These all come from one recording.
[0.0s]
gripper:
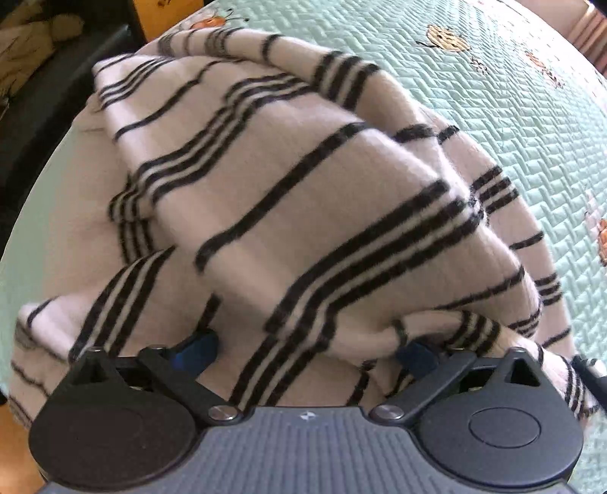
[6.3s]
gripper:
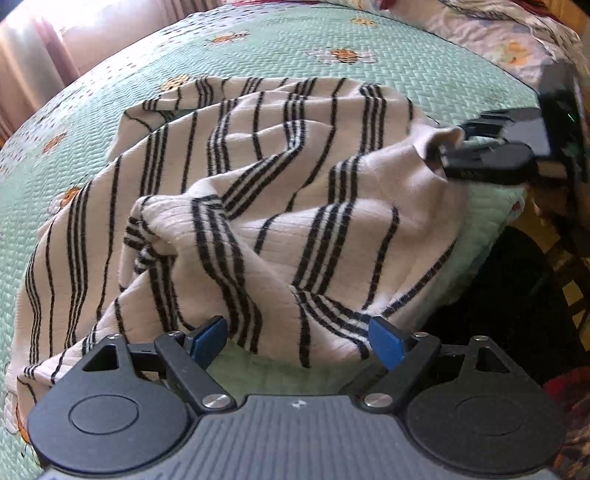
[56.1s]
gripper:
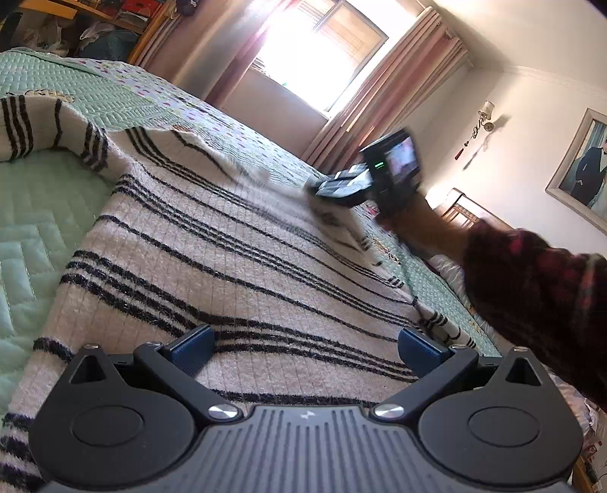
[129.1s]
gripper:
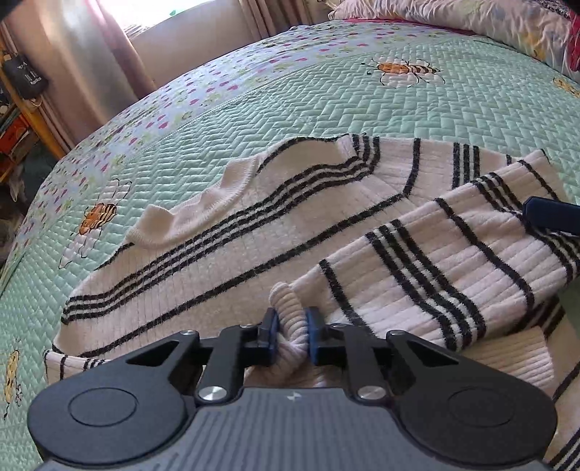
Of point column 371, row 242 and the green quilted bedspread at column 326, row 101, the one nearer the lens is point column 371, row 242.
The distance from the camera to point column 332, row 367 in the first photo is 14.1 cm.
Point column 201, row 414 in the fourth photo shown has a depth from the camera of 5.2 cm.
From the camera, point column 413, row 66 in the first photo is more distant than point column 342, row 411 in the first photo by 16.4 cm.
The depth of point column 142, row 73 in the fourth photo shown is 134.9 cm.
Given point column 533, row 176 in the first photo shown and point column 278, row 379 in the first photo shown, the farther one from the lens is point column 533, row 176 in the first photo shown.
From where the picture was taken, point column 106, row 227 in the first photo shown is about 14.8 cm away.
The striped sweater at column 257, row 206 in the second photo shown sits 23.8 cm from the camera.
